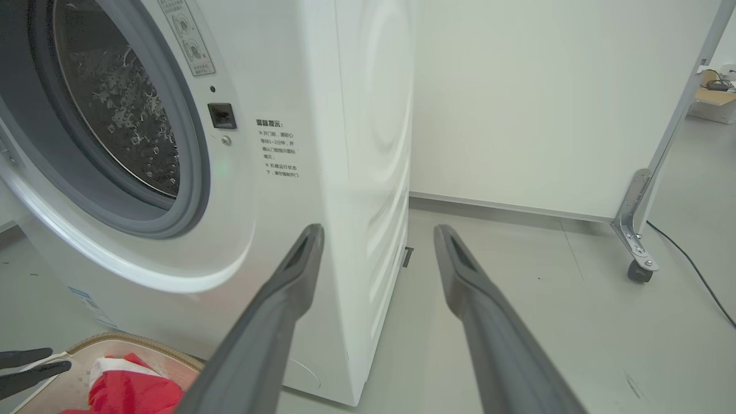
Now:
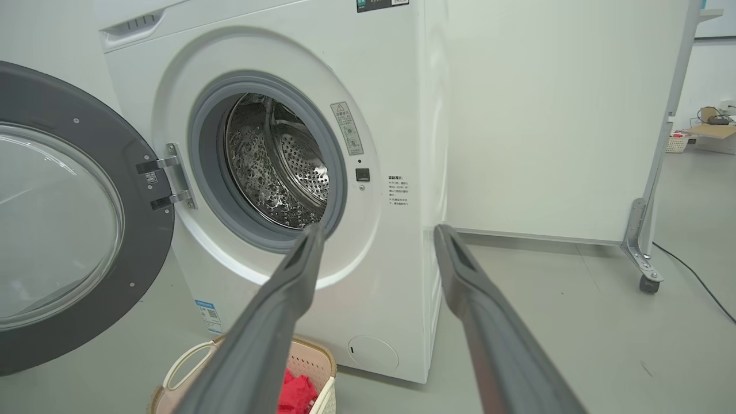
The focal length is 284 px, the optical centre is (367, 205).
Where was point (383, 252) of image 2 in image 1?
[272, 251]
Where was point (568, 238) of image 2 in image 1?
[552, 212]
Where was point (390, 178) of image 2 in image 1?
[259, 124]
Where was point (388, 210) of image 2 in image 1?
[267, 184]
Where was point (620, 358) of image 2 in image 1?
[601, 368]
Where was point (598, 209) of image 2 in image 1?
[593, 180]
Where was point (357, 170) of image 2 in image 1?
[213, 107]
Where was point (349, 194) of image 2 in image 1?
[210, 151]
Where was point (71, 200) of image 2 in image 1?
out of view
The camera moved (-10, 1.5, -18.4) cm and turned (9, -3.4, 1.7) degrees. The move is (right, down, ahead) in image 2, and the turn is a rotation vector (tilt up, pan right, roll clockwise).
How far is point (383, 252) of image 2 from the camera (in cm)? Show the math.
Match in image 1: (272, 251)
Lens distortion: small
Corrected for the turn = (272, 251) rotated by (-9, 3.4, -1.7) degrees = (289, 300)
Parallax in x = 289 − 383 = -94 px
Pixels from centre = 289 − 367 = -78 px
Depth = (focal length × move right − pixels from centre × move ahead) ÷ parallax = (284 × (-10) − (-78) × (-18.4)) ÷ (-94) = (-2840 − 1435.2) ÷ (-94) = -4275.2 ÷ (-94) = 45.5 cm
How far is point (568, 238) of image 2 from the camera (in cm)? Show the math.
Match in image 1: (552, 212)
Lens distortion: small
Corrected for the turn = (552, 212) rotated by (-9, 3.4, -1.7) degrees = (581, 252)
Parallax in y = 252 − 238 = 14 px
Pixels from centre = 252 − 205 = 47 px
Depth = (focal length × move down − pixels from centre × move ahead) ÷ parallax = (284 × 1.5 − 47 × (-18.4)) ÷ 14 = (426 − (-864.8)) ÷ 14 = 1290.8 ÷ 14 = 92.2 cm
